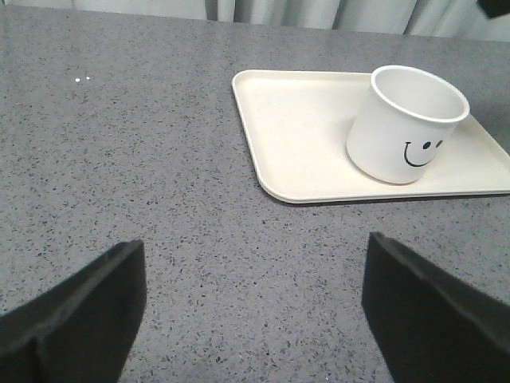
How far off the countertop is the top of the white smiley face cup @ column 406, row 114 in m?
0.091 m.
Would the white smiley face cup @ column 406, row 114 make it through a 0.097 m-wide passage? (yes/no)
Yes.
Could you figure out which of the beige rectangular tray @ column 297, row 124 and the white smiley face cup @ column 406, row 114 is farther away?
The beige rectangular tray.
